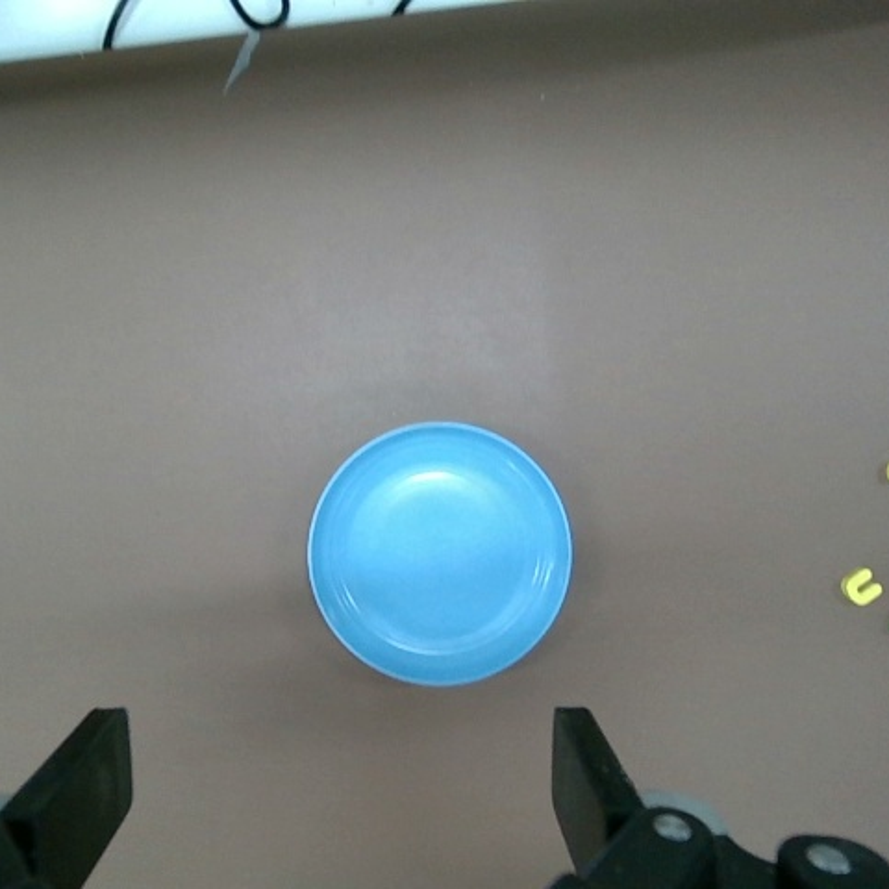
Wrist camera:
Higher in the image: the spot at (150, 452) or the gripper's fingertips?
The spot at (150, 452)

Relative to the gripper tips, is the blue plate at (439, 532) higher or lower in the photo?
Higher

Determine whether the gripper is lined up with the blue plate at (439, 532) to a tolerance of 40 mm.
No

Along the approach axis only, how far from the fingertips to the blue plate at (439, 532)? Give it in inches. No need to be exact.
15

